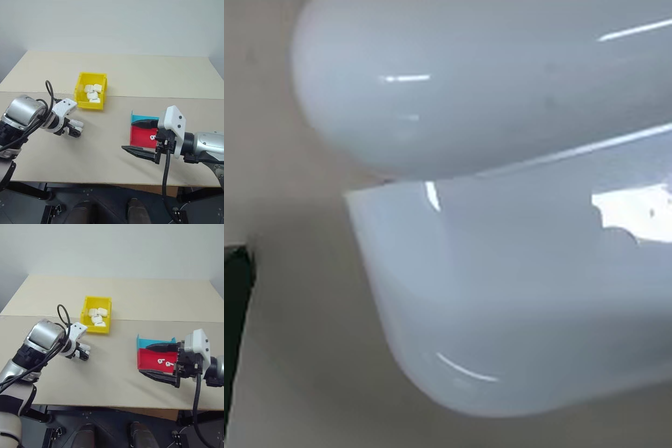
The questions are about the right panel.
depth at the white case seen at (594, 200) - 8.5 centimetres
the surface at (404, 106) depth estimate - 7.7 centimetres
3D distance between the white case seen at (594, 200) and the surface at (590, 280) - 0.8 centimetres
the surface at (391, 245) camera distance - 8.7 centimetres
the surface at (618, 221) distance from lens - 8.5 centimetres
camera-to-surface at (495, 40) distance - 7.4 centimetres
distance from camera to the surface at (294, 341) - 10.6 centimetres
depth to the surface at (541, 122) - 8.3 centimetres
